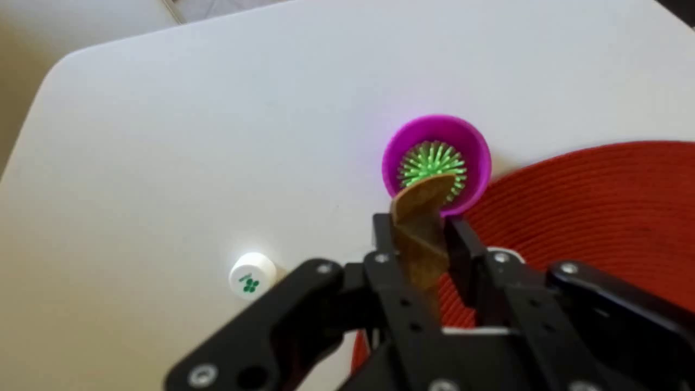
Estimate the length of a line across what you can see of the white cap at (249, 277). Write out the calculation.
True size ≈ 3.2 cm
Edges: (234, 293), (268, 259)
Size in the image = √((268 − 234)² + (293 − 259)²) = 48 px
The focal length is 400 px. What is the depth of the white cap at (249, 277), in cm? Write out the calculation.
Depth = focal length × true size / size in the image = 400 × 3.2 / 48 = 26.7 cm
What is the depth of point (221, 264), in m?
0.284
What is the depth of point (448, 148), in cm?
22.1
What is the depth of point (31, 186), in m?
0.282
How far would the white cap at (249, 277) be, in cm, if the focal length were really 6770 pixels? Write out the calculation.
Depth = focal length × true size / size in the image = 6770 × 3.2 / 48 = 451.3 cm
